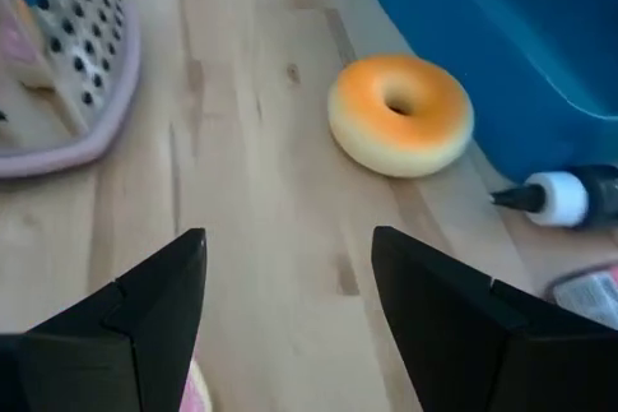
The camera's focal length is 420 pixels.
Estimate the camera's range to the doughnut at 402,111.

Looks like 0.242 m.

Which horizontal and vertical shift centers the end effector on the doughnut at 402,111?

That's 0.073 m to the right and 0.008 m up.

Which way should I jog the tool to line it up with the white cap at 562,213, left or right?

Right for the white cap at 562,213.

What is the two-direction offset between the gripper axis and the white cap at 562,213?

The in-plane displacement from the gripper axis to the white cap at 562,213 amounts to 0.140 m to the right and 0.032 m down.

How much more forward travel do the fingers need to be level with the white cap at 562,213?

Something like 0.090 m.

